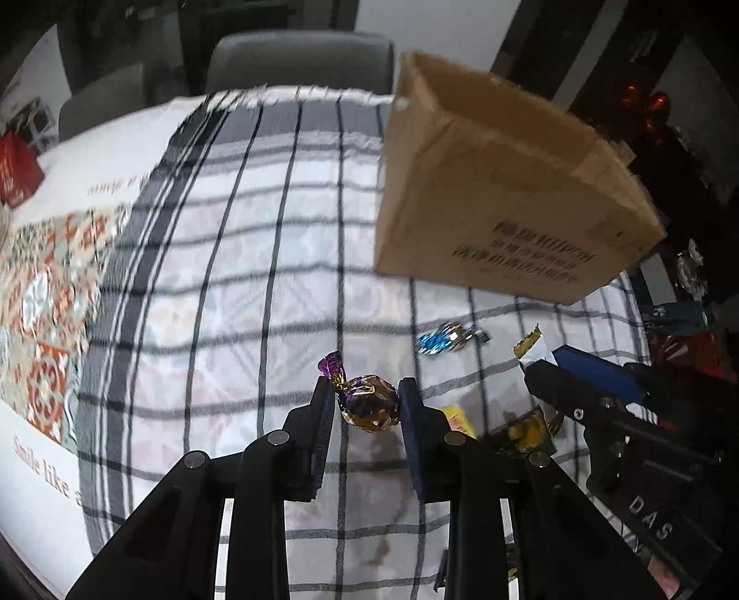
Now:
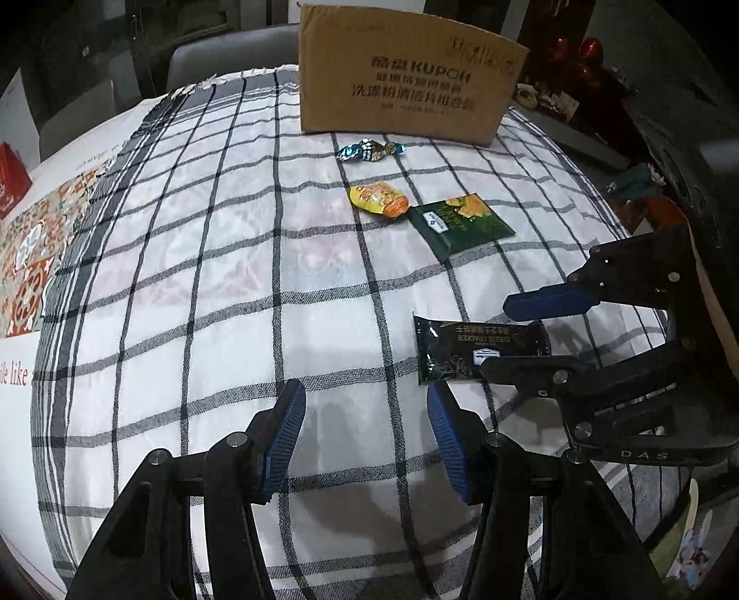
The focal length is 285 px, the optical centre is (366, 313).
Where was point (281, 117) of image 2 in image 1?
[346, 218]
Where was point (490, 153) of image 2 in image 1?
[568, 317]
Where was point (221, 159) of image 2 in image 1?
[268, 300]
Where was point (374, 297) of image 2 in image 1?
[420, 533]
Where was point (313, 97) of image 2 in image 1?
[402, 242]
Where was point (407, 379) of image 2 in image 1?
[426, 584]
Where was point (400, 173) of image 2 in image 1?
[476, 374]
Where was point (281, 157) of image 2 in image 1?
[346, 323]
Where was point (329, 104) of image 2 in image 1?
[419, 257]
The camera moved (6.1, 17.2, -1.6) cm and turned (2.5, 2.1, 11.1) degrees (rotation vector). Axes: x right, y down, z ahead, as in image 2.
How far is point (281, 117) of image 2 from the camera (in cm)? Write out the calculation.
Same point in image 1: (346, 218)
Lens distortion: too large to triangulate
Depth: about 28.1 cm
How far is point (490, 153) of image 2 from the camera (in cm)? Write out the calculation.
Same point in image 1: (568, 317)
Lens distortion: too large to triangulate
Depth: about 28.7 cm
